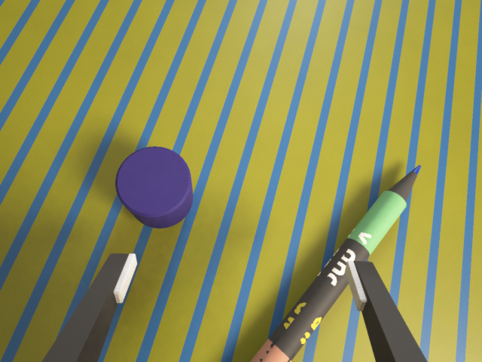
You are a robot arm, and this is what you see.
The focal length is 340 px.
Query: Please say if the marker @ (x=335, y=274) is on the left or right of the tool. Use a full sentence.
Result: In this image, the marker @ (x=335, y=274) sits on the gripper's right.
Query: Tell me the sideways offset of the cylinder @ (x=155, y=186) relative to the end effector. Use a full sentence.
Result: The lateral move that lines the hand up with the cylinder @ (x=155, y=186) is 3.4 centimeters to the left.
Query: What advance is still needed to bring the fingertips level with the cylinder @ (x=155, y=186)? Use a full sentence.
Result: In the pointing direction, the distance still to close between the jaws and the cylinder @ (x=155, y=186) is 2.4 centimeters.
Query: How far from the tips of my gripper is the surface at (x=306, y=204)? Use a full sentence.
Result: The Euclidean distance from the gripper fingertips to the surface at (x=306, y=204) is 5.9 centimeters.
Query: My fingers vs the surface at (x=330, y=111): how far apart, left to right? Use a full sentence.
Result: Lining my fingers up with the surface at (x=330, y=111) takes a sideways move of 4.6 centimeters to the right.
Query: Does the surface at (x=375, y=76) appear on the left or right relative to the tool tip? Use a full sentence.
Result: To grasp the surface at (x=375, y=76), the jaws have to slide right.
